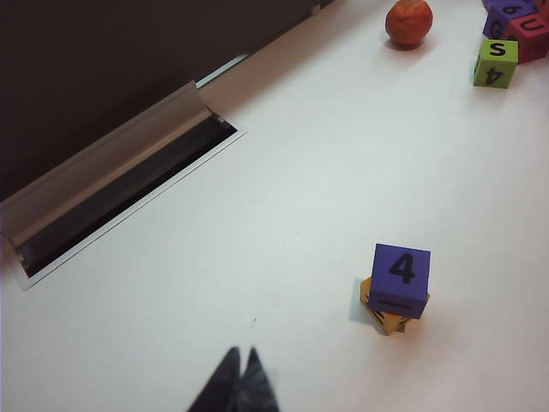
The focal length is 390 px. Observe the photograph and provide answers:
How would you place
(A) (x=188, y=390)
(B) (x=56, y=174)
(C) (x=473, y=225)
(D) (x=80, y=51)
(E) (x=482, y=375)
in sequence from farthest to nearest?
(B) (x=56, y=174) → (D) (x=80, y=51) → (C) (x=473, y=225) → (A) (x=188, y=390) → (E) (x=482, y=375)

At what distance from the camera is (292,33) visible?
78.3 cm

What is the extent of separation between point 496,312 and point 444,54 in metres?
0.46

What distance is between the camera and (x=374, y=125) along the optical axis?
61.1 centimetres

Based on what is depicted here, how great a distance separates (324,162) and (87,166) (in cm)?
36.6

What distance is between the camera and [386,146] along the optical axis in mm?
584

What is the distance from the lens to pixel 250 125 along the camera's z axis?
2.136ft

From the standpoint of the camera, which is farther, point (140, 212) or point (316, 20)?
point (316, 20)

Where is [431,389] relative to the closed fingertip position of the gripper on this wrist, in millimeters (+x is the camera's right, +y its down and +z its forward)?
(160, 146, 301)

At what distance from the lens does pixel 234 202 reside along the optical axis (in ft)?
1.85

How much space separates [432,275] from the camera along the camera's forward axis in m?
0.46

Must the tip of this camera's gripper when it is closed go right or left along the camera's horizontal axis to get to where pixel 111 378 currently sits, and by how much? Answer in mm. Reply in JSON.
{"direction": "left", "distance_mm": 185}

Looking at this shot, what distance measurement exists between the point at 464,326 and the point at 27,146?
62.0 centimetres

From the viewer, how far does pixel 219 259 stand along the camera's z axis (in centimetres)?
51.5

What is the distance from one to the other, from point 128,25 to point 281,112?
260 millimetres

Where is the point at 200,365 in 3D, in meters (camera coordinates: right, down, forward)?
(-0.092, 0.179, 0.442)

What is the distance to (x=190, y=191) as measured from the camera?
58.9cm

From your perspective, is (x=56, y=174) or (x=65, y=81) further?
(x=56, y=174)

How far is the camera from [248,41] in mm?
727

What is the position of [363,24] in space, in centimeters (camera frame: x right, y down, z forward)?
(15.9, -35.7, 76.6)

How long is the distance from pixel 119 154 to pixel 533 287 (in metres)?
0.60

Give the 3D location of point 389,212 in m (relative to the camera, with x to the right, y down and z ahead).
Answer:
(0.144, 0.007, 0.518)

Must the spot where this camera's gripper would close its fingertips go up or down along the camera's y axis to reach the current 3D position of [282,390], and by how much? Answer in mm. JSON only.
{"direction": "down", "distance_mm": 157}

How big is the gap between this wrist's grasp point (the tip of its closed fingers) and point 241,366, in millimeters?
368

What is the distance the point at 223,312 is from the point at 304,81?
42.8 centimetres

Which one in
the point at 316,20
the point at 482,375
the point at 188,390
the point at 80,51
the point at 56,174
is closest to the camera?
the point at 482,375

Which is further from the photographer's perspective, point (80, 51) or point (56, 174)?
point (56, 174)
